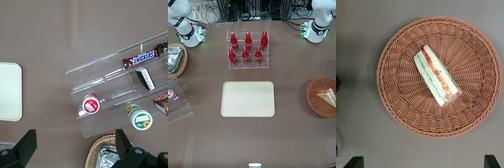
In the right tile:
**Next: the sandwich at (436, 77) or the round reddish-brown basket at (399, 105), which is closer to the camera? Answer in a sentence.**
Between the round reddish-brown basket at (399, 105) and the sandwich at (436, 77), the nearer to the camera turns out to be the sandwich.

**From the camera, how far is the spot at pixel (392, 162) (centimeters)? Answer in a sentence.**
The spot at pixel (392, 162) sits 61.7 centimeters from the camera.

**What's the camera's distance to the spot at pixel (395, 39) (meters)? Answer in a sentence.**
Along the camera's viewing axis, the spot at pixel (395, 39) is 0.474 meters out.

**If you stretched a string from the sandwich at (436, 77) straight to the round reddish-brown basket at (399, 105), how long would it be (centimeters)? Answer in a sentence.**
The sandwich at (436, 77) and the round reddish-brown basket at (399, 105) are 14.5 centimeters apart.

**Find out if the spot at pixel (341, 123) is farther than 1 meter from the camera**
No.

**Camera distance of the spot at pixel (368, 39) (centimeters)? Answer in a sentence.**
Looking through the camera, the spot at pixel (368, 39) is about 53.9 centimeters away.

